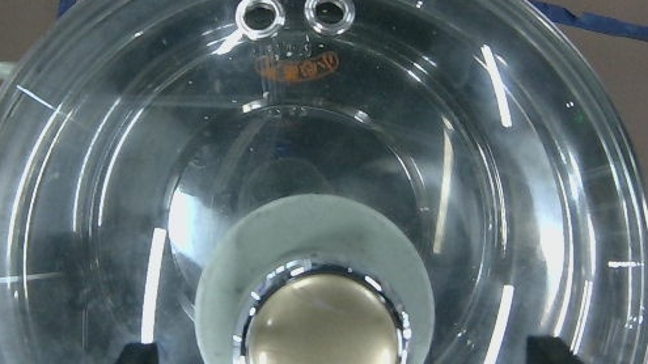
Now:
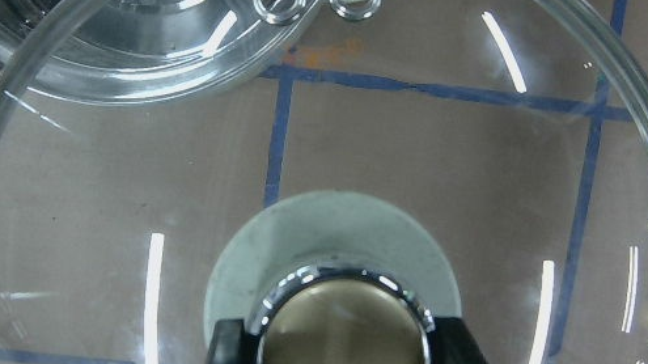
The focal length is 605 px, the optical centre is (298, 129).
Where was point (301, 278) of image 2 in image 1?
moved
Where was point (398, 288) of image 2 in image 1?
moved
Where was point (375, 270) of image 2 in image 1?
moved
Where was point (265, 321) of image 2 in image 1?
moved
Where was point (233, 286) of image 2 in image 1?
moved
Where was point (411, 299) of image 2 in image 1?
moved
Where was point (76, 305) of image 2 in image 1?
out of view
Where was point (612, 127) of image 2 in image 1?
out of view
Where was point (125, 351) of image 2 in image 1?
out of view
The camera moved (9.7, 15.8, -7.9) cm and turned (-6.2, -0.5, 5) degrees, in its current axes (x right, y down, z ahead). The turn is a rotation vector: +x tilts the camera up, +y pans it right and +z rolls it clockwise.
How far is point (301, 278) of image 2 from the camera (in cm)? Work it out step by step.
Same point in image 1: it moved, so can't triangulate
Estimated depth ≈ 14.2 cm
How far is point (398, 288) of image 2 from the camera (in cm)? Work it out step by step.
Same point in image 1: it moved, so can't triangulate
Estimated depth ≈ 14.1 cm
